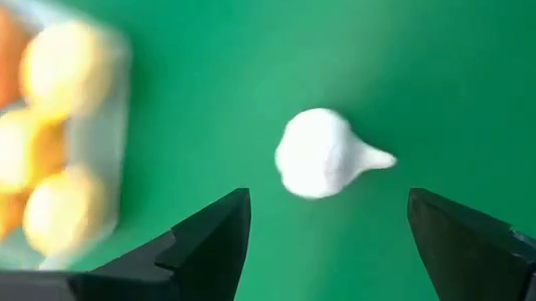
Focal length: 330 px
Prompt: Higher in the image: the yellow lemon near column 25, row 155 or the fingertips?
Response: The yellow lemon near column 25, row 155 is higher in the image.

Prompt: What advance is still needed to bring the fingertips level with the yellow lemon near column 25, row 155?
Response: Roughly 12.4 centimetres.

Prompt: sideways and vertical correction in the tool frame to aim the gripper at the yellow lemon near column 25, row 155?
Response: Go 21.2 centimetres left and 2.7 centimetres down.

